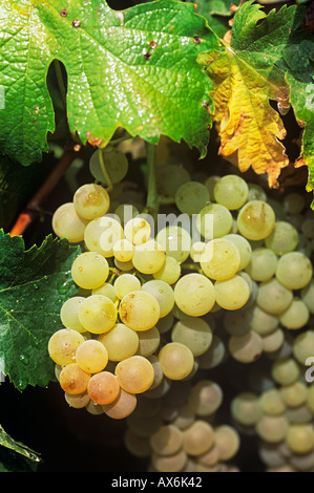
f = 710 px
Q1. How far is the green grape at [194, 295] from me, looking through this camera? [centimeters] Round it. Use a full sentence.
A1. The green grape at [194, 295] appears at a camera distance of 25 centimeters.

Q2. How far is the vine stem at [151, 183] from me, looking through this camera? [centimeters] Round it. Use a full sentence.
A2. The vine stem at [151, 183] appears at a camera distance of 28 centimeters.

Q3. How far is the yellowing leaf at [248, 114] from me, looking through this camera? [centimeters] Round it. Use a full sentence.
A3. The yellowing leaf at [248, 114] appears at a camera distance of 26 centimeters.

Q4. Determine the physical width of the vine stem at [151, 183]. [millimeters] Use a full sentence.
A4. For the vine stem at [151, 183], the width is 3 millimeters.

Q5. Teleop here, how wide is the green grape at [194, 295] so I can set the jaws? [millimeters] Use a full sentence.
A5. For the green grape at [194, 295], the width is 16 millimeters.

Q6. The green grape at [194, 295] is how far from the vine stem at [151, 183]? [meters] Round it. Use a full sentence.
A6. distance from the vine stem at [151, 183] to the green grape at [194, 295] is roughly 0.05 meters

